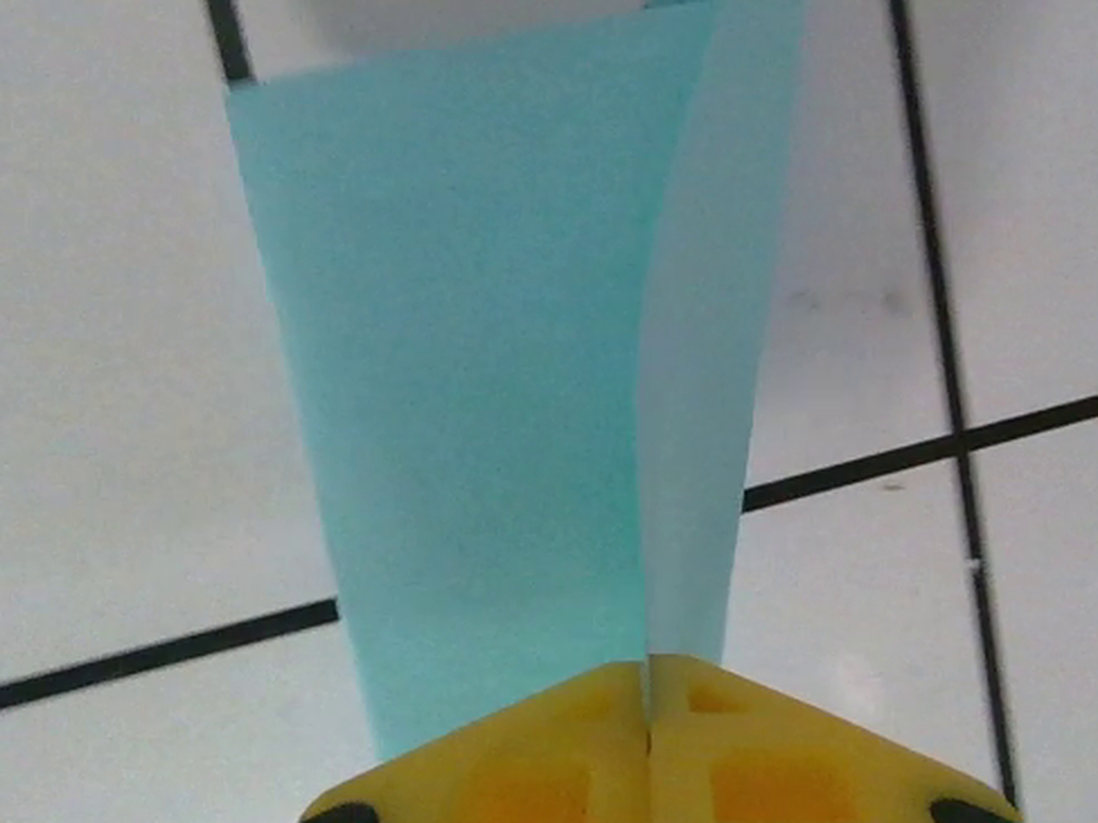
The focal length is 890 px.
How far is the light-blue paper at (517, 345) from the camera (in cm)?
13.4
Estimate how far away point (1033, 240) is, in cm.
15.2
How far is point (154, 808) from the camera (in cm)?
13.0
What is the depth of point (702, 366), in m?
0.140
